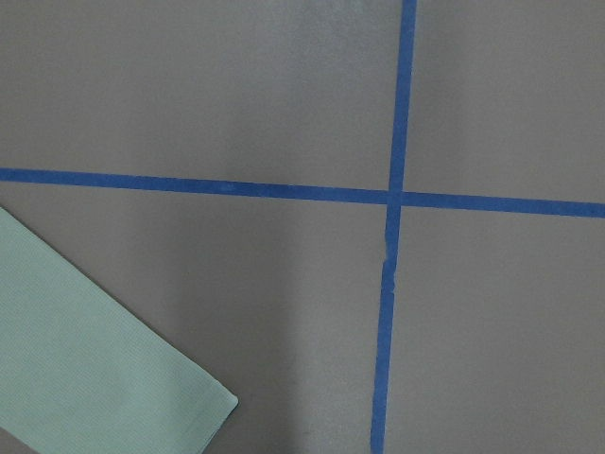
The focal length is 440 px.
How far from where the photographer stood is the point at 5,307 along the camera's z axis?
1.087ft

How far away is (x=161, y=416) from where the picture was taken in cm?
32.6

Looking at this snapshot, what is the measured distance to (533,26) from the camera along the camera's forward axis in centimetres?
30.4

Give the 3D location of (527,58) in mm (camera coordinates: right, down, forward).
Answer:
(156, -117, 305)

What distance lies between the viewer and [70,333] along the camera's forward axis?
1.079ft

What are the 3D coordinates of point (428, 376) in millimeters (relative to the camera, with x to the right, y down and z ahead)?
(90, 109, 314)

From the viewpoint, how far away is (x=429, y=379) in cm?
31.4

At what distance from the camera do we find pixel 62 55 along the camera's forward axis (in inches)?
12.75

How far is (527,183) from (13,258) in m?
0.382

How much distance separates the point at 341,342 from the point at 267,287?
68 mm

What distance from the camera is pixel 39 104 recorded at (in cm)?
32.6

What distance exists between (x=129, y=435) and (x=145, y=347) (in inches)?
2.70

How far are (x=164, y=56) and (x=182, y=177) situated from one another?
0.293 feet

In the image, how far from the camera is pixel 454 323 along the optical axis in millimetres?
312

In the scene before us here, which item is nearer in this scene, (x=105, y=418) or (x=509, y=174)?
(x=509, y=174)

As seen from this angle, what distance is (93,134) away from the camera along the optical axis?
1.063 ft

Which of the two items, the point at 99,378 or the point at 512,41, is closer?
the point at 512,41

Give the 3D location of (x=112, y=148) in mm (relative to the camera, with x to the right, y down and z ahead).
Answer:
(-142, -57, 323)

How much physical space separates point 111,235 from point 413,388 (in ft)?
0.816

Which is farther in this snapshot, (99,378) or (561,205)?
(99,378)

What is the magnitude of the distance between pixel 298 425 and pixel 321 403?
0.024 meters
